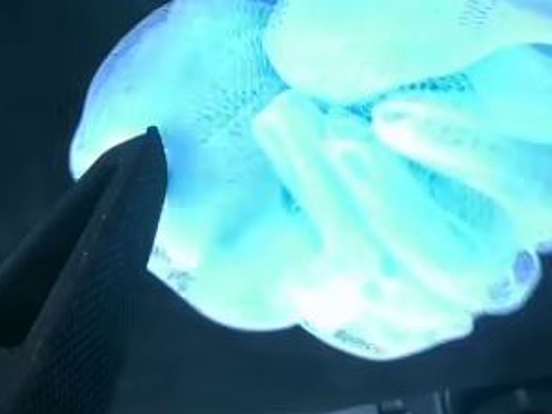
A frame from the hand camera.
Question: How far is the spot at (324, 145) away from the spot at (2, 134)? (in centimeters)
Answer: 16.2 cm

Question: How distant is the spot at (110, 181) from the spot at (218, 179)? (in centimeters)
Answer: 3.3 cm

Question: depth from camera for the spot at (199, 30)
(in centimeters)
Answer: 13.2 cm

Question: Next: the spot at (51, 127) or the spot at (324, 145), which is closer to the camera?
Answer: the spot at (324, 145)

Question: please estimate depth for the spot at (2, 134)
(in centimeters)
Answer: 24.3 cm

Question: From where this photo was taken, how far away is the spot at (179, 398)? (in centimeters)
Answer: 37.4 cm

